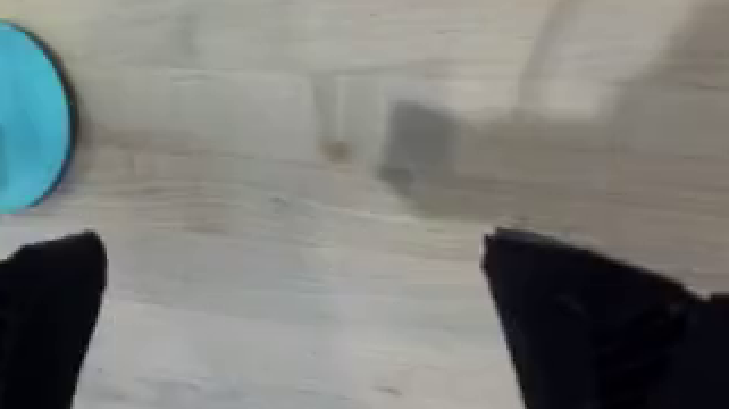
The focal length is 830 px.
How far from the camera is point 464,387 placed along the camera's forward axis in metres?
0.436

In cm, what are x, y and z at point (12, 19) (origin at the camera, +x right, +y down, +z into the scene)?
(-20.6, -10.9, 47.0)

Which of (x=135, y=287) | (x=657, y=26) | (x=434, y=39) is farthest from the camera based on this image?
(x=135, y=287)

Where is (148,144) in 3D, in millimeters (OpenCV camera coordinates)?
(-122, -34, 460)

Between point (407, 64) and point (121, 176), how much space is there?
0.178 metres

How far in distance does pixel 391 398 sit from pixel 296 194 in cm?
12.0

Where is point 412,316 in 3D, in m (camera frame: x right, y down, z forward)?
(0.024, 0.058, 0.436)

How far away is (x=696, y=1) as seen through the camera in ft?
1.232

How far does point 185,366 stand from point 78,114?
0.524 feet

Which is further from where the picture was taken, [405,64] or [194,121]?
[194,121]

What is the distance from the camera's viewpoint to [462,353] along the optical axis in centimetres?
43.3

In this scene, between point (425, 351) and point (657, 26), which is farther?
point (425, 351)

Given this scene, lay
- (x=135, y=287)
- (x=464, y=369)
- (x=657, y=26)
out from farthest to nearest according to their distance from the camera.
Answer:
1. (x=135, y=287)
2. (x=464, y=369)
3. (x=657, y=26)

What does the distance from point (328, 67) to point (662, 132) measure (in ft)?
0.528

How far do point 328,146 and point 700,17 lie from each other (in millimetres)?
182

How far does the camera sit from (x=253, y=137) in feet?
1.451

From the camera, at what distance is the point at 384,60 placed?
41.6 centimetres

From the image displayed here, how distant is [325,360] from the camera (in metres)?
0.454

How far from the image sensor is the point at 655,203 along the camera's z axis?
1.295 ft

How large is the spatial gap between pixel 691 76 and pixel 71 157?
1.086ft

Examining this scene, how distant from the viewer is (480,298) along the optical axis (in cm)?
42.5

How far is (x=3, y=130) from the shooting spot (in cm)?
48.0

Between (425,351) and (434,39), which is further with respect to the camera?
(425,351)
